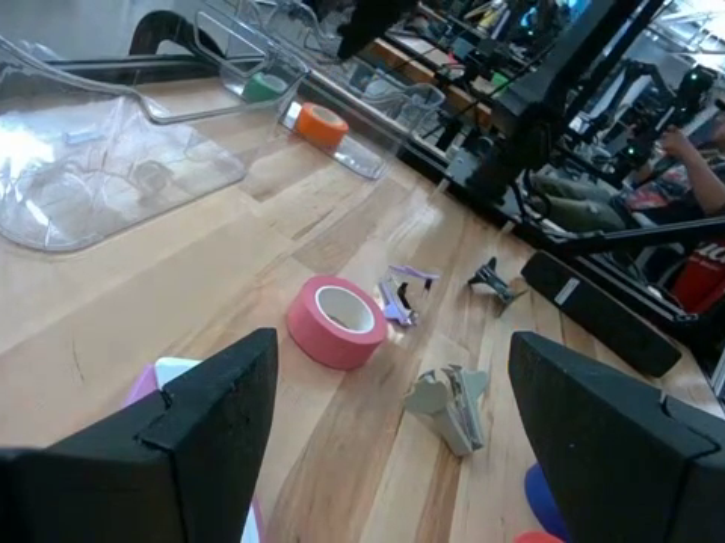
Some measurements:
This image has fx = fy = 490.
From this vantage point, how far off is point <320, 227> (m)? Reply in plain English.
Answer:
The z-distance from the camera to point <320, 227> is 0.445m.
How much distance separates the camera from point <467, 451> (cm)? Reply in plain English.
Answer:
Point <467, 451> appears at a camera distance of 29.8cm.
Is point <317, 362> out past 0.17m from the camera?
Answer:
Yes
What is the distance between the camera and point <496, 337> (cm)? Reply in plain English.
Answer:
Point <496, 337> sits 44.3cm from the camera.
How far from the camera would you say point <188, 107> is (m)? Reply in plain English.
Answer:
Point <188, 107> appears at a camera distance of 0.499m.
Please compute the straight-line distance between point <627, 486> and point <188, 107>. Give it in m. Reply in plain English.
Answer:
The straight-line distance between point <627, 486> and point <188, 107> is 0.521m.
